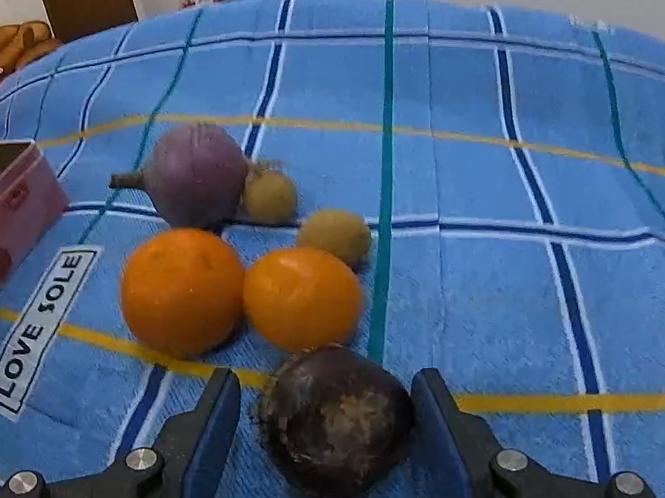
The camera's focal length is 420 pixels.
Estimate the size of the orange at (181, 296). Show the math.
Actual size ≈ 4.5 cm
Opposite edges: (178, 357), (185, 228)
Size in the image = √((185 − 178)² + (357 − 228)²) = 129 px
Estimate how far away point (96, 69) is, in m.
0.29
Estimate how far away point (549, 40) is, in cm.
21.7
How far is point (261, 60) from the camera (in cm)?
26.1
